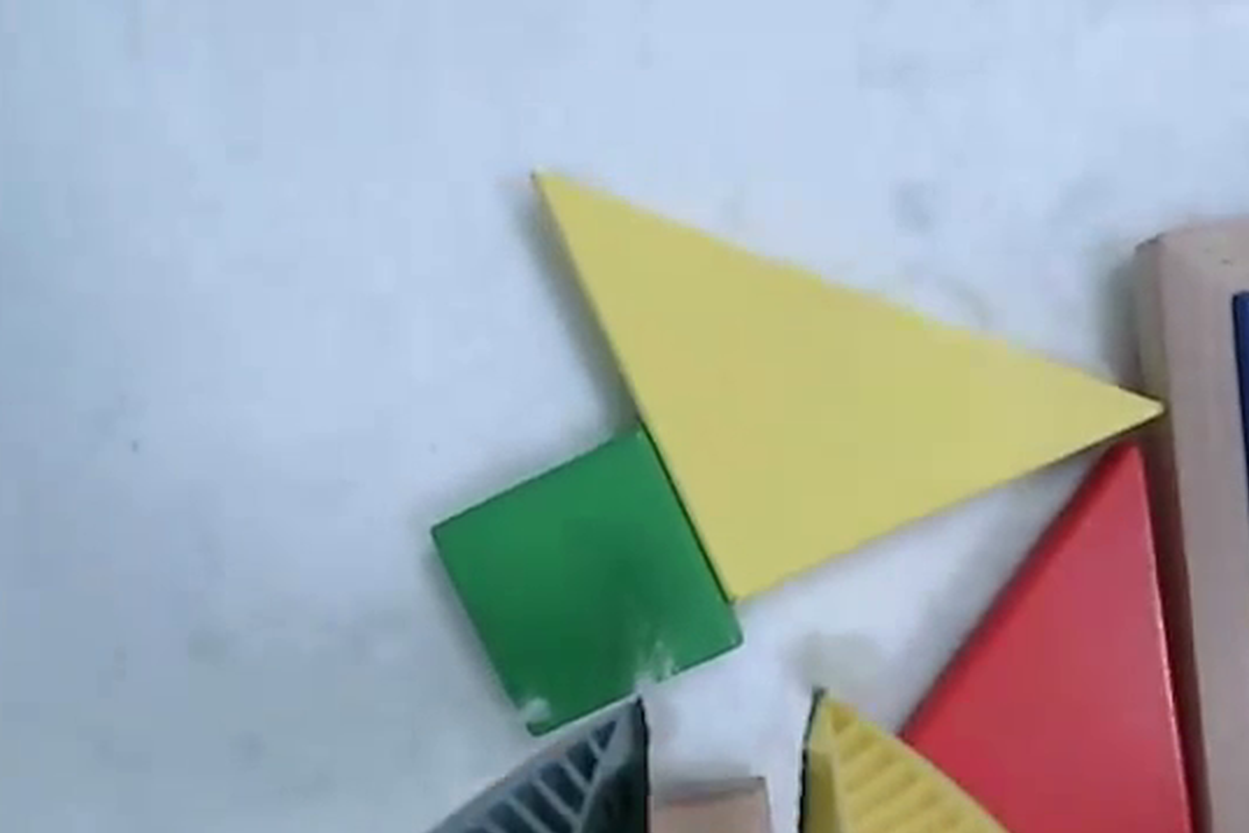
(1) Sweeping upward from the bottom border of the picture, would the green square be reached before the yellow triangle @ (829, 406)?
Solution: Yes
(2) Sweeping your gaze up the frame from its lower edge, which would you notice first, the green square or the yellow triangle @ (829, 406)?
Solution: The green square
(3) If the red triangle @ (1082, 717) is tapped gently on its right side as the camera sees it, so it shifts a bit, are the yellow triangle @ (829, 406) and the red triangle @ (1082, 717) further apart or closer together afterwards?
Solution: Closer together
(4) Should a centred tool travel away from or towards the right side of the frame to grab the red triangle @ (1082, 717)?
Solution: Towards
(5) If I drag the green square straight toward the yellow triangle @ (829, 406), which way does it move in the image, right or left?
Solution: Right
